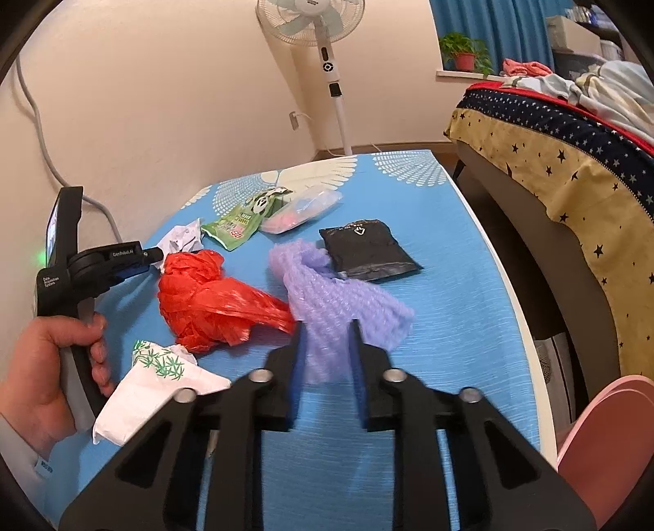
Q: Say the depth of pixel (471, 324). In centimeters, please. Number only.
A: 14.2
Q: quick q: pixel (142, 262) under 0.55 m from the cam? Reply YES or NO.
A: YES
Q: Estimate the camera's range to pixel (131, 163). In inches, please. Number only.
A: 11.6
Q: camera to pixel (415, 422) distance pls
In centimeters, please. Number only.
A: 5.5
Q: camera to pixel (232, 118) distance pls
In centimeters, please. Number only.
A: 58.2
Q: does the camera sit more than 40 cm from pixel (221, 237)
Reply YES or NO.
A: NO
